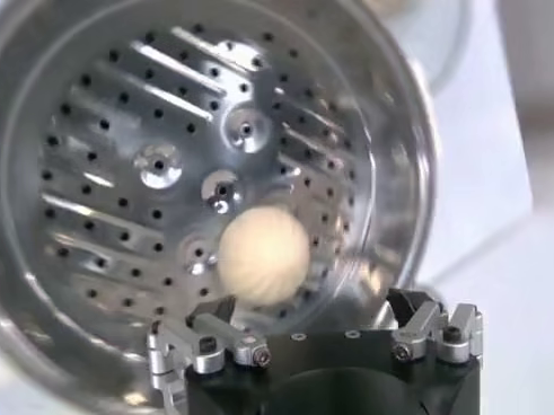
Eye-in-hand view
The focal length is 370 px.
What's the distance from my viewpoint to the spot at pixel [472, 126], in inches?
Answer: ~23.1 in
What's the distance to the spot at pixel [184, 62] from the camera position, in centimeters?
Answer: ~27.6 cm
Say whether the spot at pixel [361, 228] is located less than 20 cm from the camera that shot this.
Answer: No
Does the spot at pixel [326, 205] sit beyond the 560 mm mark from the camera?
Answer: No
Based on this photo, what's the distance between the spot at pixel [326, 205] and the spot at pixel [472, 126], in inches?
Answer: ~15.6 in
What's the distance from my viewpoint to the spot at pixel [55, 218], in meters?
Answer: ~0.255 m
